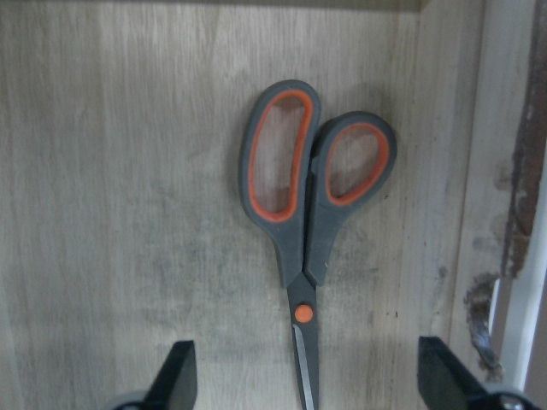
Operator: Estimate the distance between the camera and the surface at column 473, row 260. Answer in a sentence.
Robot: The surface at column 473, row 260 sits 6.8 inches from the camera.
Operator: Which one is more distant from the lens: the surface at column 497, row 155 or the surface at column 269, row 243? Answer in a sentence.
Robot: Seen from the camera, of the surface at column 497, row 155 and the surface at column 269, row 243 the further one is the surface at column 269, row 243.
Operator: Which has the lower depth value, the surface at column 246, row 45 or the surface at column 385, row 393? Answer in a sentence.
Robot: In the depth comparison of the surface at column 246, row 45 and the surface at column 385, row 393, the closer one is the surface at column 246, row 45.
